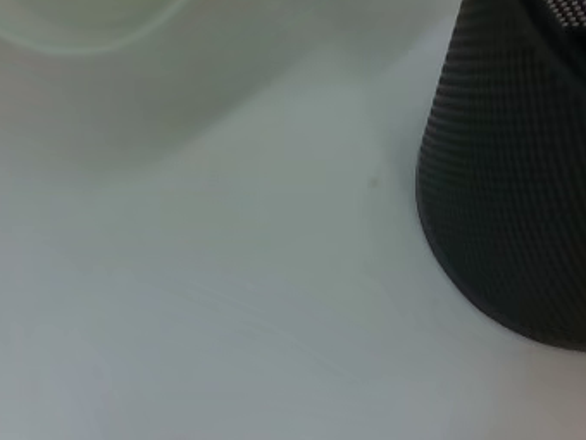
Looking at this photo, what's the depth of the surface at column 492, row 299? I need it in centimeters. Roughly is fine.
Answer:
Roughly 23 centimeters.
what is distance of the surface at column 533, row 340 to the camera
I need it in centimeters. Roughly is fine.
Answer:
Looks like 23 centimeters.
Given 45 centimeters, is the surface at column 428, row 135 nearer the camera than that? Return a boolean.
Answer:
true
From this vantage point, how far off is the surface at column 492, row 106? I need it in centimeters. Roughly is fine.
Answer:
Roughly 17 centimeters from the viewpoint.
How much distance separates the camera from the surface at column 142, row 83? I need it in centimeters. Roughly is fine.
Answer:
Around 26 centimeters.
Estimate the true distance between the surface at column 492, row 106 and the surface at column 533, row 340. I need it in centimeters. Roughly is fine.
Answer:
8 centimeters
